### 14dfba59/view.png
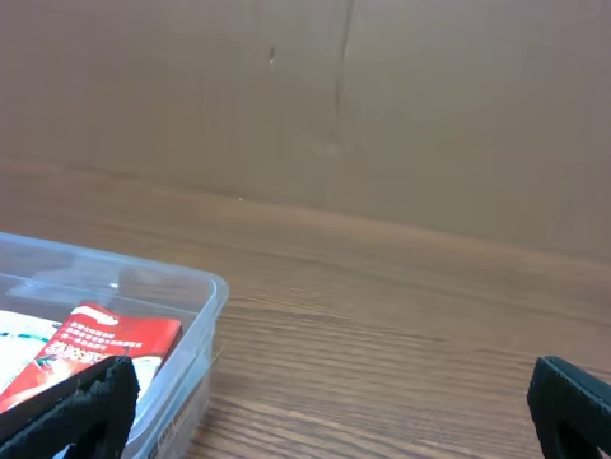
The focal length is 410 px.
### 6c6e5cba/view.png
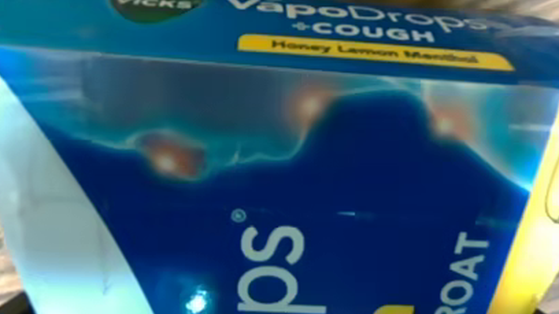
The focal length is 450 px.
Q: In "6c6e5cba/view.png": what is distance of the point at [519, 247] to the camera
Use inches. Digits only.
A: 2.4
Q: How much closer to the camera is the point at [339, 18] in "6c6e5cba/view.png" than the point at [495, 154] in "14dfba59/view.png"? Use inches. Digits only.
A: 20.3
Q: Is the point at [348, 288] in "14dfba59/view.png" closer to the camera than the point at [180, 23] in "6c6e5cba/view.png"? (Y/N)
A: N
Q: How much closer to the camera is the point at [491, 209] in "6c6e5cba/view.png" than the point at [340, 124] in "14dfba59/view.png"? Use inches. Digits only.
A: 21.6
